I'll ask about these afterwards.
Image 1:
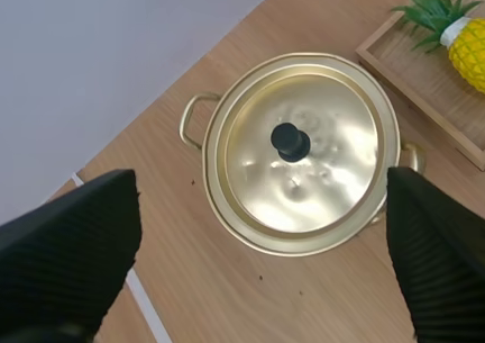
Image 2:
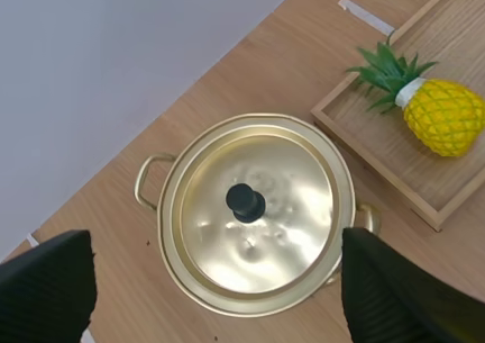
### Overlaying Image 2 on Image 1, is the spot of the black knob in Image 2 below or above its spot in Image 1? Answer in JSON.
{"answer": "below"}

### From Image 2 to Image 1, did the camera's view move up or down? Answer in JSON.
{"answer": "down"}

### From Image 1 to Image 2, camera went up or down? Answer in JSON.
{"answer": "up"}

